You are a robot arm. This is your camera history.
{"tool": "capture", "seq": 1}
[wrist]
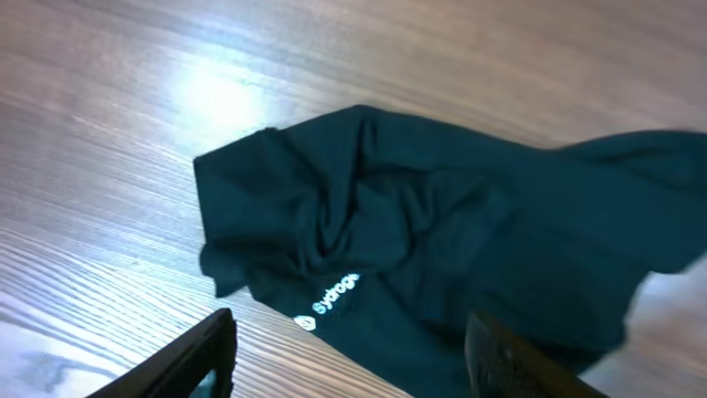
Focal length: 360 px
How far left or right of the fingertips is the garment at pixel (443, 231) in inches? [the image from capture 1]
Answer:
Right 3 inches
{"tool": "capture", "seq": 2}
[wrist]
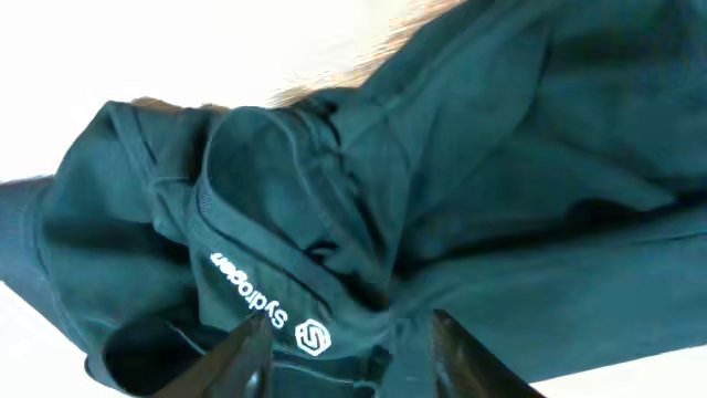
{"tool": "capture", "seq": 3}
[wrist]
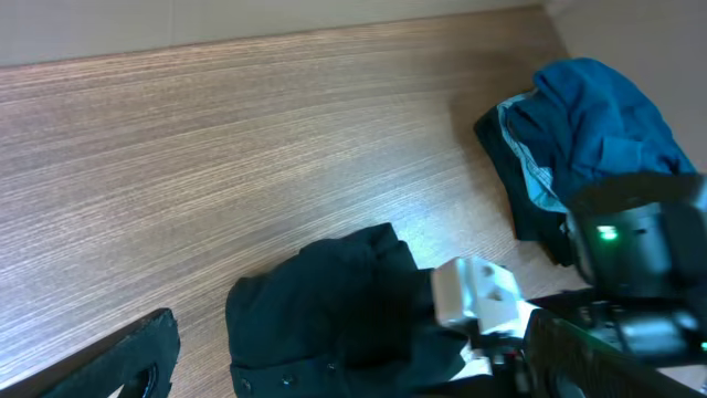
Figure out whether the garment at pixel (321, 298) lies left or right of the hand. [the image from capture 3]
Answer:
Left
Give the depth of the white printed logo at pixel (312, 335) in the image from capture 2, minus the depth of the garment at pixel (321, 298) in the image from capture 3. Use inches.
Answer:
-6 inches
